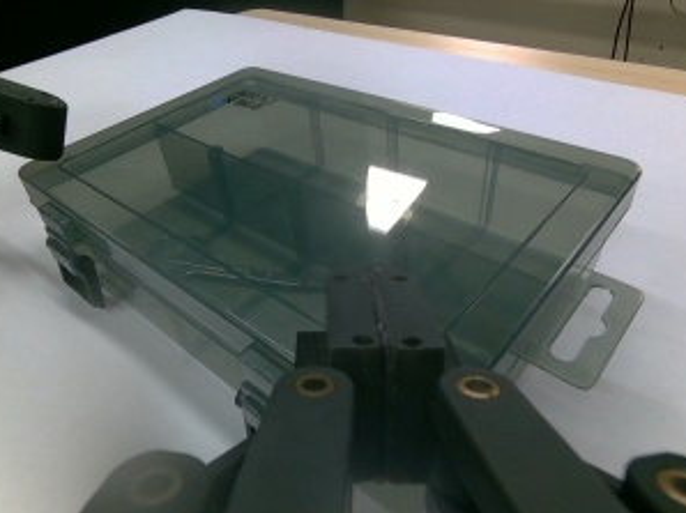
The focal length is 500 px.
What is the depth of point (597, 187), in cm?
16.9
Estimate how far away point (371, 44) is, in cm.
41.4
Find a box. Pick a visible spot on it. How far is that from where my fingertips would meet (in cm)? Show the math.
Where the fingertips would meet: at (363, 304), depth ≈ 11.2 cm
Box: at (288, 201), depth ≈ 20.0 cm
Ahead = object depth - fingertip depth = 20.0 - 11.2 = 8.8 cm
Right of the fingertips ≈ -2.3 cm
Down from the fingertips ≈ -3.6 cm
Total distance = sqrt(ahead^2 + right^2 + down^2) = sqrt(8.8^2 + (-2.3)^2 + (-3.6)^2) = 9.8 cm
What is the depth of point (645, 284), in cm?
18.8
